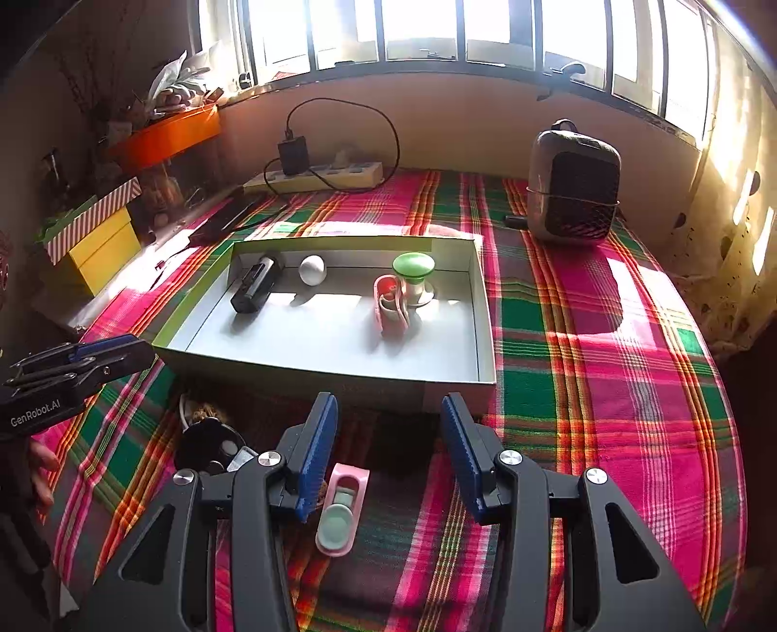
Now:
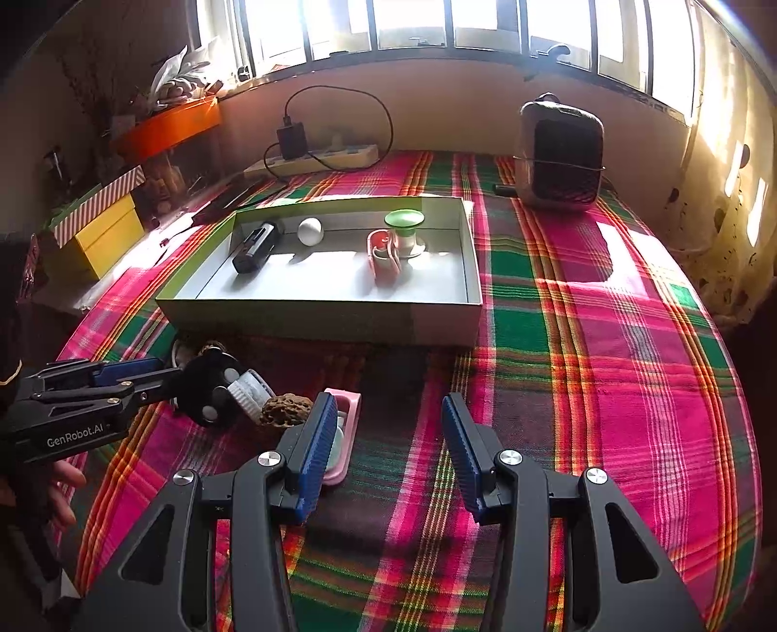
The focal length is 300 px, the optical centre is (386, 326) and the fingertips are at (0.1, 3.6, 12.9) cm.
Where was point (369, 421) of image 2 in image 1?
[377, 497]
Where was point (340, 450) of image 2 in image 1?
[348, 528]
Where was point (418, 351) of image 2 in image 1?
[426, 419]
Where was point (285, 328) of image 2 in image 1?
[286, 387]
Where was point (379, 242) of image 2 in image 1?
[386, 290]
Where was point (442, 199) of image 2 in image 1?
[453, 240]
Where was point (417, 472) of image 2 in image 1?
[424, 542]
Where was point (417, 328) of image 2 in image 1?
[426, 397]
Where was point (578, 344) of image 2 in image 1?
[585, 408]
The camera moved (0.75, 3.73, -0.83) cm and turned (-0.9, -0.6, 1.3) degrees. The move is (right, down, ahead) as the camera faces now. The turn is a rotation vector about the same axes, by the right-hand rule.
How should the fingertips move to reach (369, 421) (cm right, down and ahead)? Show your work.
In image 1: (377, 497)
Lens distortion: too large to triangulate
Depth by eye: about 15.4 cm
Right of the camera: about -0.9 cm
Down from the camera: about 5.1 cm
Offset = (right, down, depth) - fingertips = (-0.9, 5.1, 15.4) - (0.1, 3.6, 12.9) = (-1.0, 1.5, 2.5) cm
Between the fingers? no
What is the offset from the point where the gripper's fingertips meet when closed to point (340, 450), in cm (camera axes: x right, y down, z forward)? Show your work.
In image 1: (348, 528)
Lens distortion: too large to triangulate
Depth by eye: about 12.7 cm
Right of the camera: about -2.1 cm
Down from the camera: about 5.7 cm
Offset = (right, down, depth) - fingertips = (-2.1, 5.7, 12.7) - (0.1, 3.6, 12.9) = (-2.2, 2.1, -0.2) cm
Between the fingers? no
